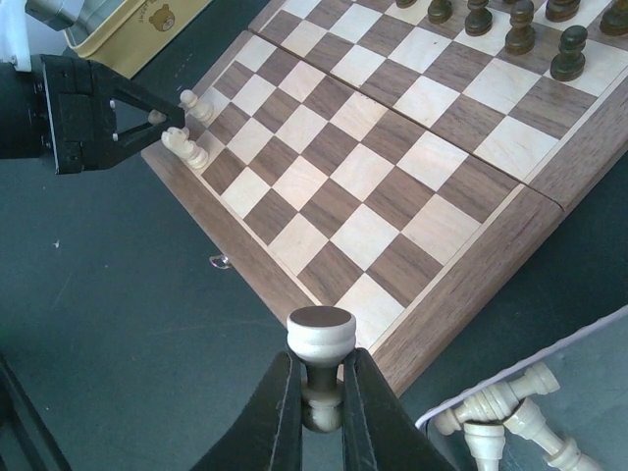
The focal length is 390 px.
**Which sits further from the lens, the point at 114,191 or the point at 41,65? Tell me briefly.**
Farther: the point at 114,191

**Could you estimate how far the point at 365,380 is from the camera? Tell me briefly.**
Roughly 7.2 cm.

**What distance is the point at 390,119 from the camera at? Tell me briefly.**
About 24.1 cm from the camera.

**The point at 452,187 is how far from the camera? Tell me briefly.**
Estimated at 21.0 cm.

**What is the depth value of the point at 99,257? Answer in a sentence.**
I'd estimate 35.0 cm.

**Tell me the distance from the viewpoint to the point at 300,340. Tell me briefly.**
Roughly 8.6 cm from the viewpoint.

